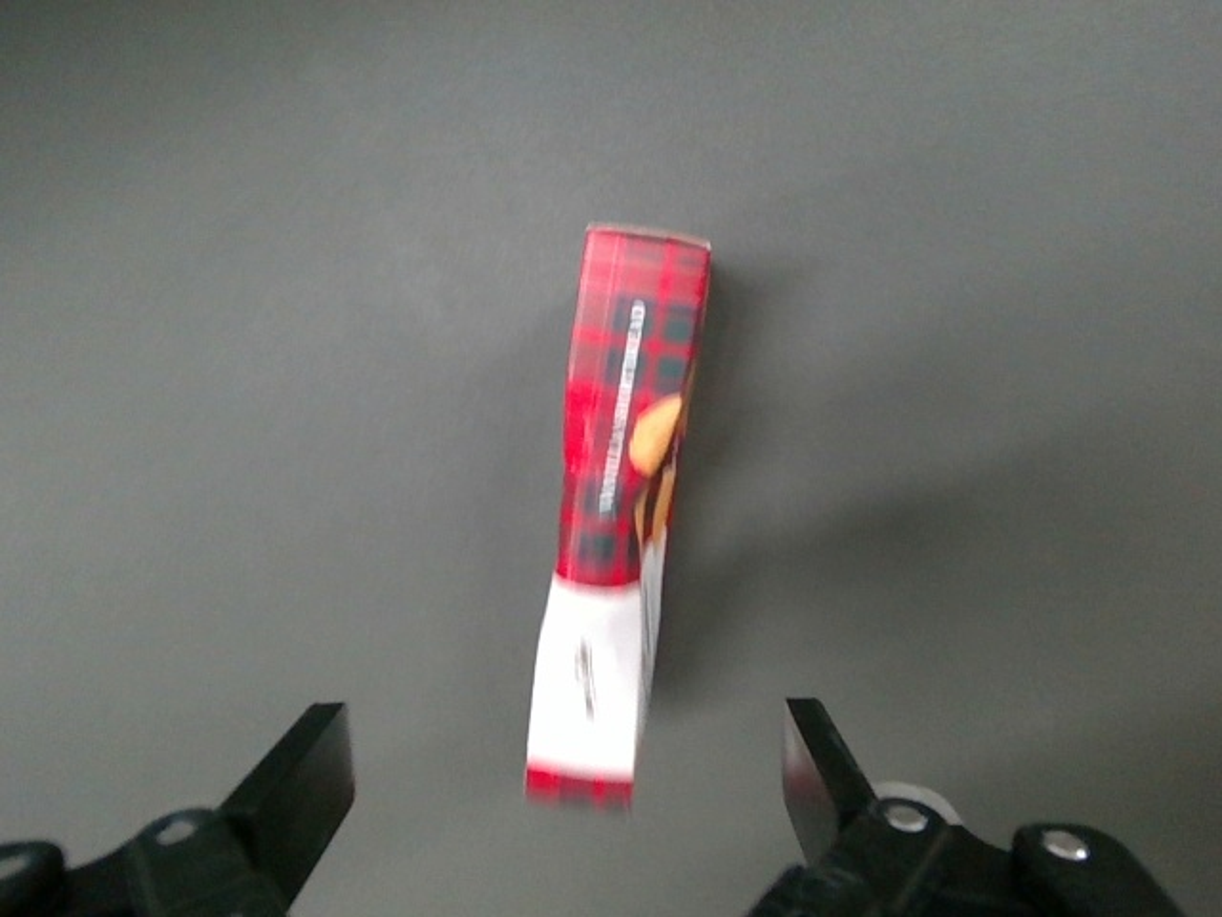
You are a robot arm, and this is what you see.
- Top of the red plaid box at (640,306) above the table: 11 cm
